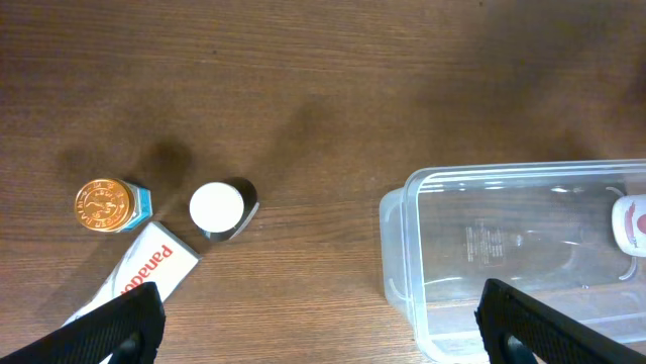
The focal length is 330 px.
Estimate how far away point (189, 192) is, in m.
0.299
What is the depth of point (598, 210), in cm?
36.0
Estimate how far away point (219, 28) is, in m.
0.321
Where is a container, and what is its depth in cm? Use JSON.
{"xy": [113, 203], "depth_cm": 23.9}
